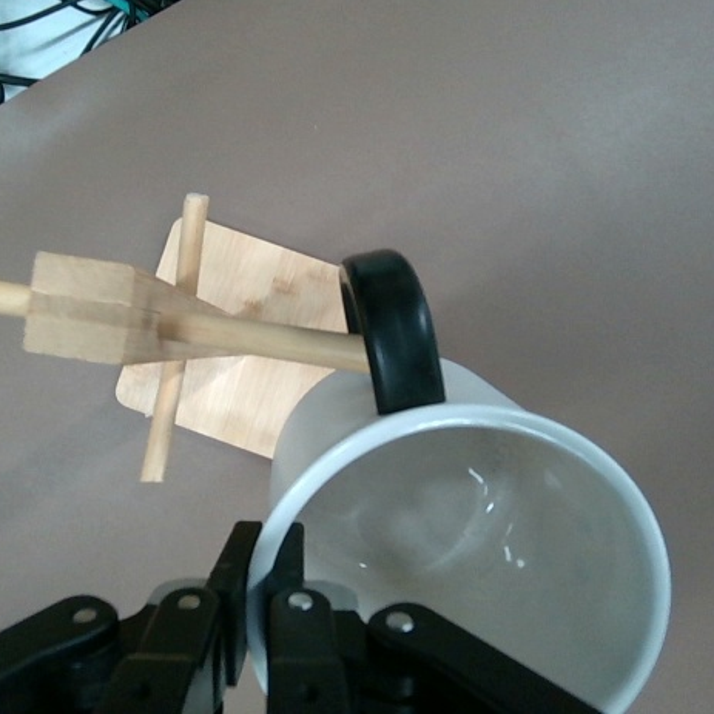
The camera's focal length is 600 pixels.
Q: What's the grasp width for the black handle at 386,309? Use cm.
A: 1.6
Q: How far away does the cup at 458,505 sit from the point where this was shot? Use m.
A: 0.224
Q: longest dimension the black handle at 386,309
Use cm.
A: 4.0
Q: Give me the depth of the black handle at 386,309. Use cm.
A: 14.1
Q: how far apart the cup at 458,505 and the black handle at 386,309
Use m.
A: 0.114
